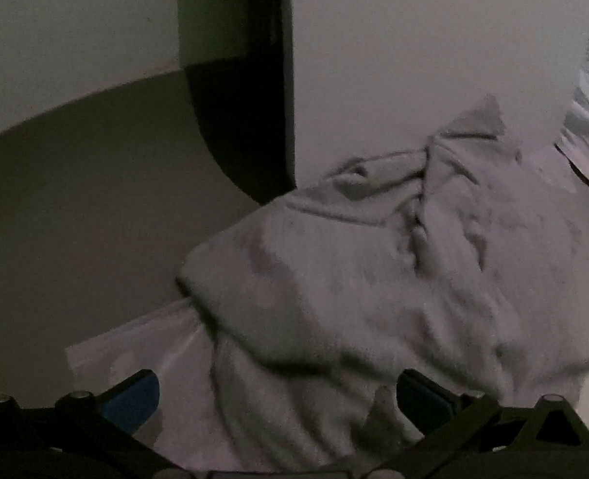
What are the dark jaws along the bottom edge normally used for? They are used for gripping and picking things up.
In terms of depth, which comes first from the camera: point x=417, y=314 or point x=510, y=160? Point x=417, y=314.
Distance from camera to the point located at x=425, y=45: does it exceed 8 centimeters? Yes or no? Yes.
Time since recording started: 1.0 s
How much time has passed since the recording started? 1.0 s
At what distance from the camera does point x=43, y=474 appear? 4.6 centimeters.
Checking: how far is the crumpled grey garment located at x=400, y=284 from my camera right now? 19.0 centimeters.
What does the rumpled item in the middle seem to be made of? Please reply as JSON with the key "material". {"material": "soft fabric"}
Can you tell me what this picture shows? A crumpled grey cloth lies in a dim spot against a pale upright panel, with dark gripper fingers at the bottom of the view.
